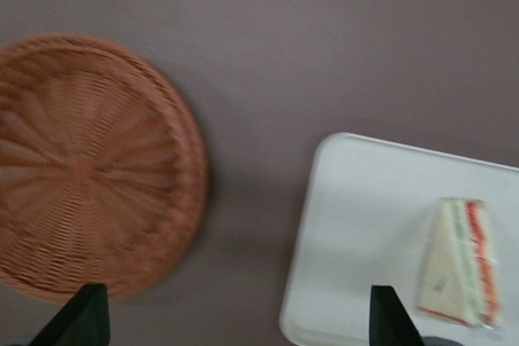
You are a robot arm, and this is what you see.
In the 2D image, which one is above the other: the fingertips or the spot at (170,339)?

the fingertips

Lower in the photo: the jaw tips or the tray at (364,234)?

the jaw tips

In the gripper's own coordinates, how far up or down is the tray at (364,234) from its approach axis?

down by 11.0 cm

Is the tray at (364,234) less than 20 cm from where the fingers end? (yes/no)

no

